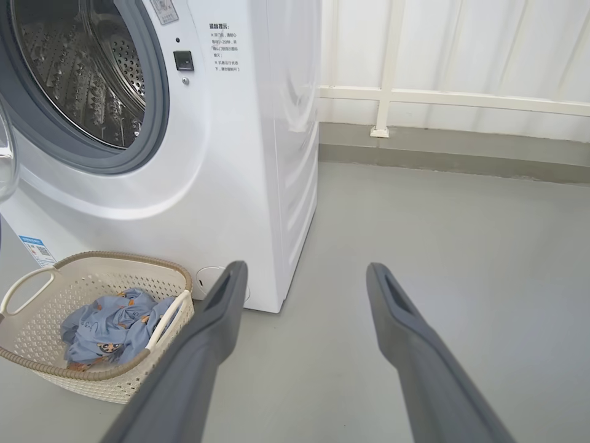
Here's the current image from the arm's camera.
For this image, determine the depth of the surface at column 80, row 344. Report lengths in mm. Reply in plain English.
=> The depth of the surface at column 80, row 344 is 500 millimetres.
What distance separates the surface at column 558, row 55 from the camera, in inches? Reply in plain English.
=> Relative to the camera, the surface at column 558, row 55 sits at a depth of 37.0 inches.
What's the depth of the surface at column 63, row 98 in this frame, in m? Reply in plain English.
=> In camera coordinates, the surface at column 63, row 98 has a depth of 0.546 metres.
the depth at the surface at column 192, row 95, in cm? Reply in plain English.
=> The estimated depth of the surface at column 192, row 95 from the camera is 38.3 centimetres.
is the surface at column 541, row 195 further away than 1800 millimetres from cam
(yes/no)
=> no
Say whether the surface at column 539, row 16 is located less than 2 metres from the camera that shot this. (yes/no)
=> yes
